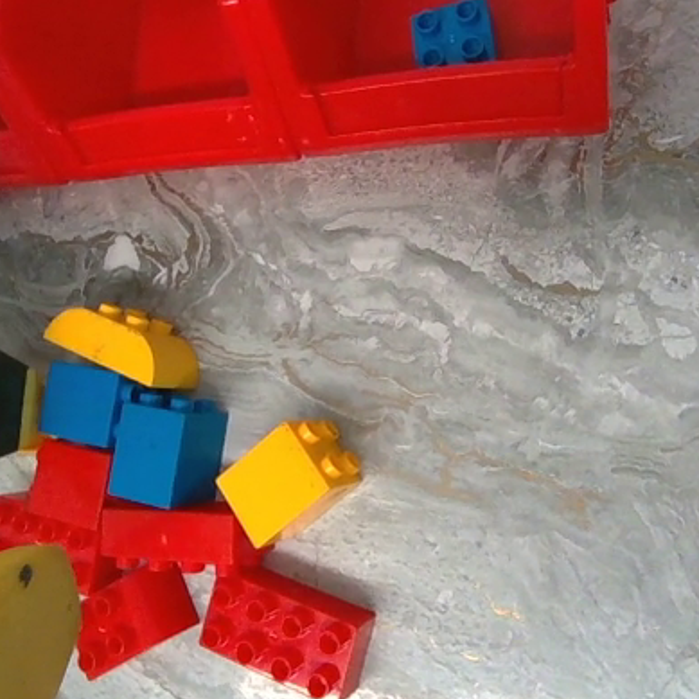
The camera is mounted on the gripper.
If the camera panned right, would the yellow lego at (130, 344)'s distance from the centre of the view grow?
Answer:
yes
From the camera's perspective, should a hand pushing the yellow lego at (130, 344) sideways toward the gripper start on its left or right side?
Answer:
left
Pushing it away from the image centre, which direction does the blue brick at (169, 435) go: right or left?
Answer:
left
